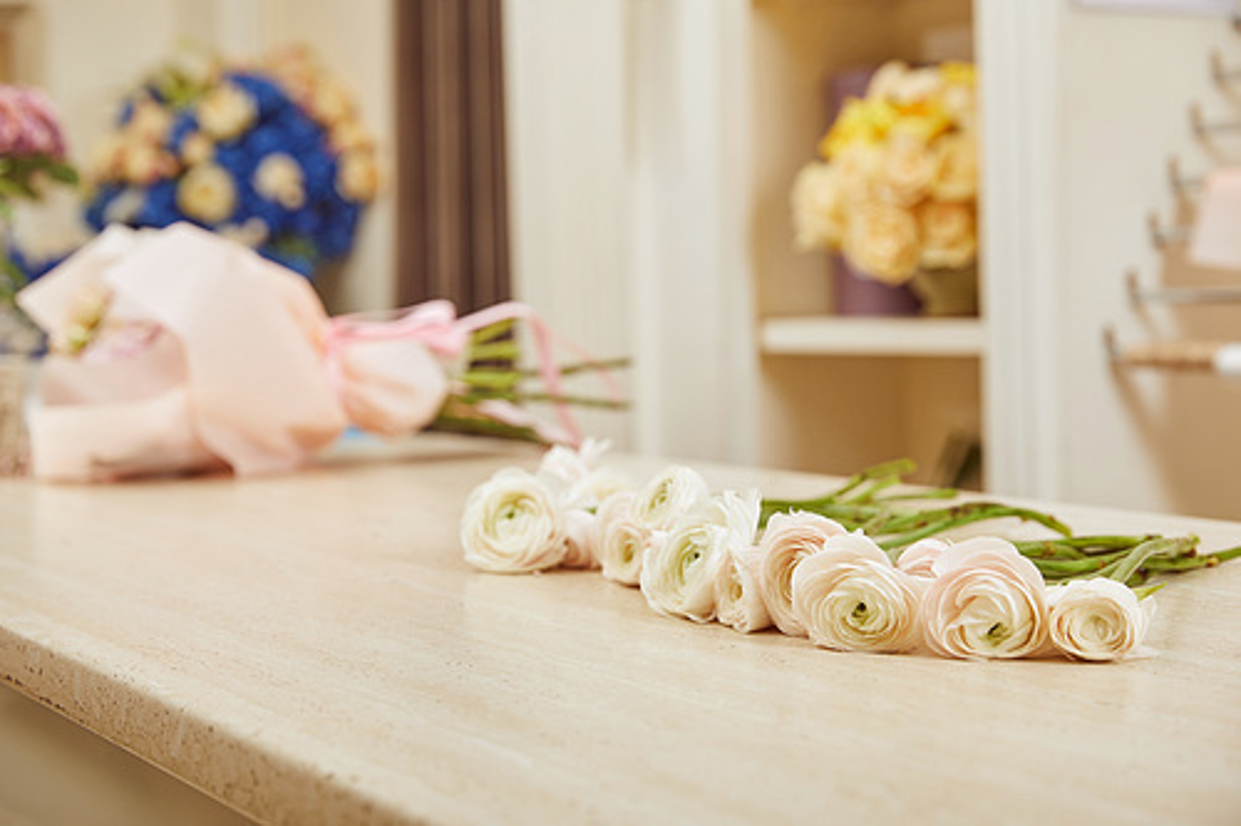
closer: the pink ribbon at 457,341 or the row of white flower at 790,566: the row of white flower
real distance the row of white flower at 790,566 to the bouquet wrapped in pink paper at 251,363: 2 feet
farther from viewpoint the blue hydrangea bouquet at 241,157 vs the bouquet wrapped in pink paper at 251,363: the blue hydrangea bouquet
